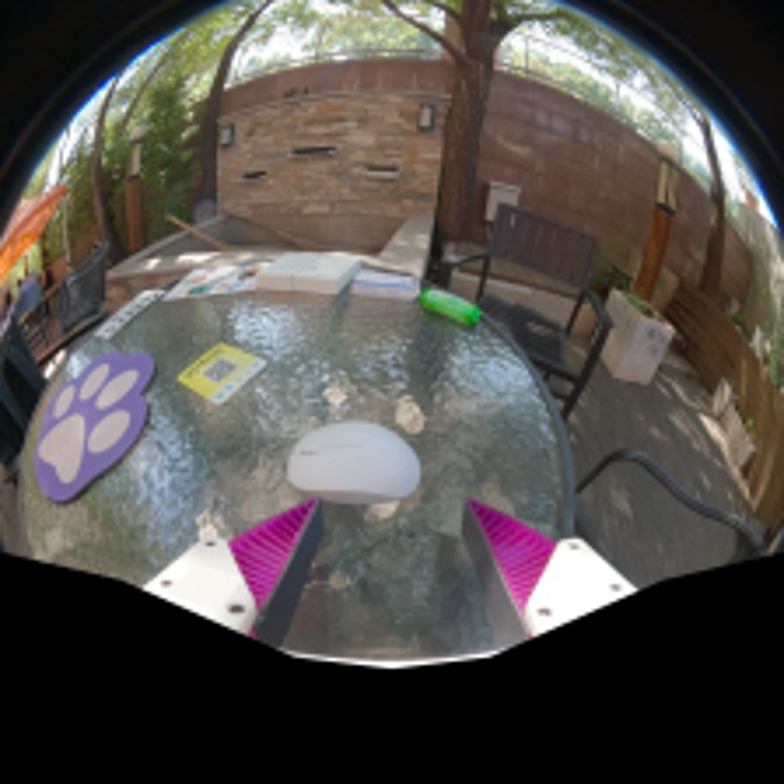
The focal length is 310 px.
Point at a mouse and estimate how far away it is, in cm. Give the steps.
Location: (355, 460)
Edges: (288, 462), (418, 462)
Apparent size = 418 − 288 = 130 px
Physical size ≈ 9.3 cm
Distance from the camera = focal length × physical size / apparent size = 310 × 9.3 / 130 = 22.2 cm
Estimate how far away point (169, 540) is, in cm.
16.2
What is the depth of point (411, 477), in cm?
21.0
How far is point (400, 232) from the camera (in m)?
1.959
